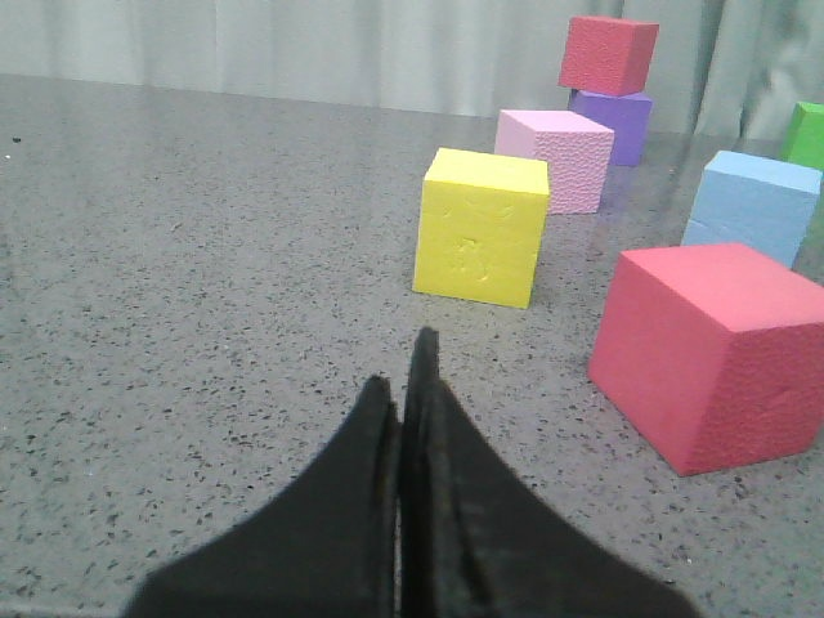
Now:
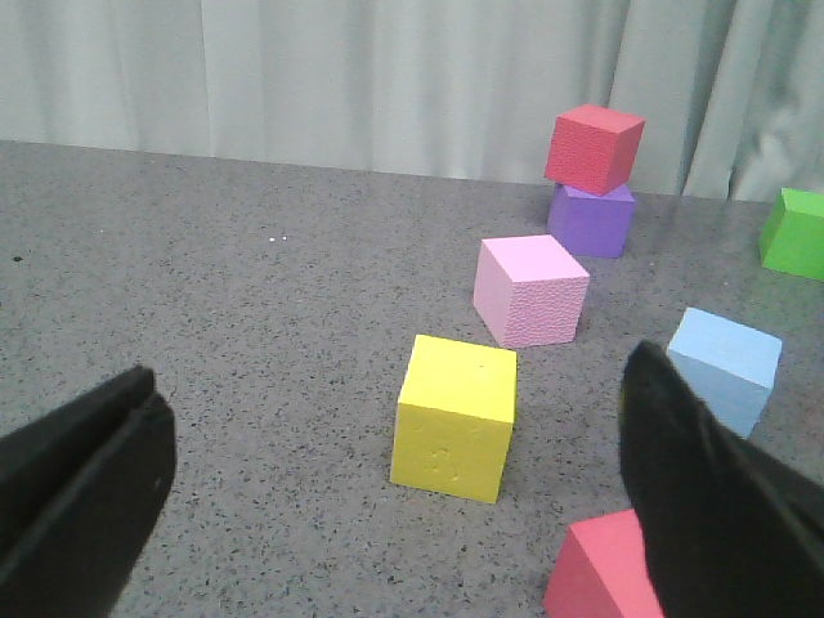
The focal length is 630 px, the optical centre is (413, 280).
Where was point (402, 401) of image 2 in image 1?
[428, 177]
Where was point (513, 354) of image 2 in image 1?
[542, 162]
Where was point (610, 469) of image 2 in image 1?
hidden
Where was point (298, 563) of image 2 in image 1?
[316, 338]
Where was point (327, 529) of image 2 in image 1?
[347, 318]
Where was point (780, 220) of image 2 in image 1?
[800, 124]
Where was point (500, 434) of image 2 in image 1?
[533, 212]
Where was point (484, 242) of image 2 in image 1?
[503, 112]
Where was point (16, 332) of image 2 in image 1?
[13, 184]
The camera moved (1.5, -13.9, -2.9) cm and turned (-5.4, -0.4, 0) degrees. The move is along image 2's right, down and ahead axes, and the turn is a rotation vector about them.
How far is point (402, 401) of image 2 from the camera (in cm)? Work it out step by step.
Match in image 1: (428, 177)
Lens distortion: small
Without the rotation = (428, 177) rotated by (5.4, 0.4, 0) degrees = (433, 115)
Shift in y = 115 − 401 = -286 px
Pixels from centre = 115 − 280 = -165 px
Depth = (focal length × move down − pixels from centre × move ahead) ÷ shift = (630 × (-13.9) − (-165) × (-2.9)) ÷ (-286) = (-8757 − 478.5) ÷ (-286) = -9235.5 ÷ (-286) = 32.3 cm
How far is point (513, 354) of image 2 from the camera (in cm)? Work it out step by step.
Match in image 1: (542, 162)
Lens distortion: small
Without the rotation = (542, 162) rotated by (5.4, 0.4, 0) degrees = (550, 99)
Shift in y = 99 − 354 = -255 px
Pixels from centre = 99 − 280 = -181 px
Depth = (focal length × move down − pixels from centre × move ahead) ÷ shift = (630 × (-13.9) − (-181) × (-2.9)) ÷ (-255) = (-8757 − 524.9) ÷ (-255) = -9281.9 ÷ (-255) = 36.4 cm
